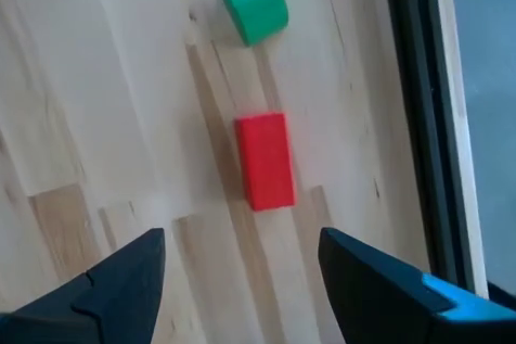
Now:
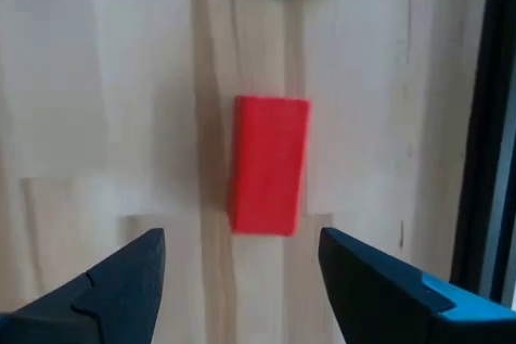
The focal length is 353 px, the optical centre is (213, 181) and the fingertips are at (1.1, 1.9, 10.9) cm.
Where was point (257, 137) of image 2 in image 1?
[255, 144]
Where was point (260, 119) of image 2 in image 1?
[254, 132]
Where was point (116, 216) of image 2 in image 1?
[170, 220]
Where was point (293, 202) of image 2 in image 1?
[289, 181]
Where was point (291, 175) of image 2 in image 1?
[283, 164]
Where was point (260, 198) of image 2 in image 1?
[267, 183]
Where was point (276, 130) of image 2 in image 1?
[266, 137]
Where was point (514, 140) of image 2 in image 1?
[435, 123]
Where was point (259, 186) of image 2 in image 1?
[264, 176]
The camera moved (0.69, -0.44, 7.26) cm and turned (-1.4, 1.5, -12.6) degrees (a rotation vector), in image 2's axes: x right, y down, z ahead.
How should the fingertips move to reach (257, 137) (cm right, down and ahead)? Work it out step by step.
In image 1: (255, 144)
Lens distortion: small
Corrected for the turn = (255, 144) rotated by (1.4, -1.5, 12.6) degrees = (254, 145)
Disparity in y = 145 - 137 = 8 px, too small to triangulate
Depth ≈ 14.8 cm
Right of the camera = (x - centre x) · depth / focal length = (257 - 213) · 14.8 / 353 = 1.8 cm
Down from the camera = (y - centre y) · depth / focal length = (137 - 181) · 14.8 / 353 = -1.8 cm
Offset = (right, down, depth) - fingertips = (1.8, -1.8, 14.8) - (1.1, 1.9, 10.9) = (0.7, -3.7, 3.9) cm
If I closed now, would that point be between the fingertips? no
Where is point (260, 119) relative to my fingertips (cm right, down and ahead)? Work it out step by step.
In image 1: (254, 132)
Lens distortion: small
Corrected for the turn = (254, 132) rotated by (1.4, -1.5, 12.6) degrees = (255, 133)
Disparity in y = 133 - 119 = 14 px
Pixels from centre = 133 - 181 = -48 px
Depth = (focal length · move down - pixels from centre · move ahead) / disparity = (353 · (-0.44) - (-48) · 7.26) / 14 = (-155.32 - (-348.48)) / 14 = 193.16 / 14 = 13.8 cm
Right of the camera = (x - centre x) · depth / focal length = (260 - 213) · 13.8 / 353 = 1.8 cm
Down from the camera = (y - centre y) · depth / focal length = (119 - 181) · 13.8 / 353 = -2.4 cm
Offset = (right, down, depth) - fingertips = (1.8, -2.4, 13.8) - (1.1, 1.9, 10.9) = (0.7, -4.3, 2.9) cm
If I closed now, would that point be between the fingertips? no
